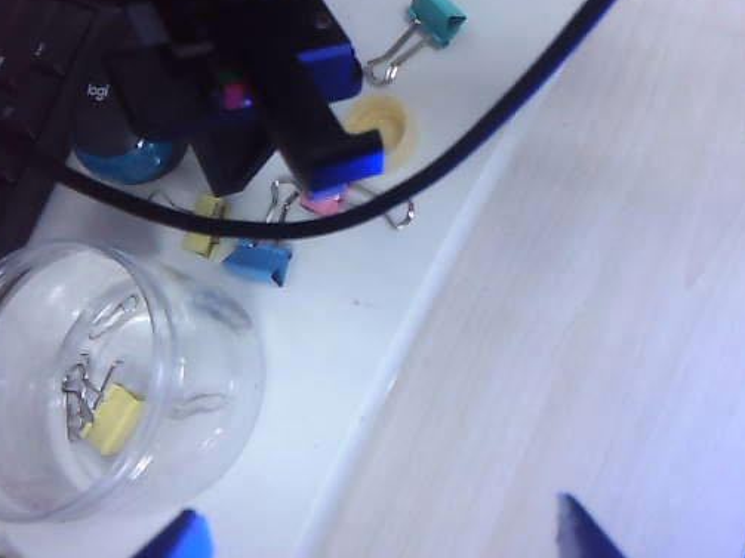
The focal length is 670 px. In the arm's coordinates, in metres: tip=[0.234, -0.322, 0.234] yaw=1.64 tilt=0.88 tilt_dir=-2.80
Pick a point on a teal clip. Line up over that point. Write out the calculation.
Teal clip: pixel (437, 17)
Where the gripper would land: (574, 501)
Gap right in the image ~ -0.041 m
Gap up in the image ~ 0.198 m
Image right, in the arm's axes = (cos(yaw), sin(yaw)) = (cos(1.64), sin(1.64)) = (-0.069, 0.998)
Image up, in the arm's axes = (-sin(yaw), cos(yaw)) = (-0.998, -0.069)
Move = gap right * image right + gap up * image up = -0.041 * (-0.069, 0.998) + 0.198 * (-0.998, -0.069) = (-0.195, -0.055) m
New position = tip + move = (0.234, -0.322) + (-0.195, -0.055) = (0.039, -0.377) m
Distance to move = sqrt((-0.195)**2 + (-0.055)**2) = 0.203 m
Already lined up (within 0.02 m)? 0.203 >= 0.02, so no
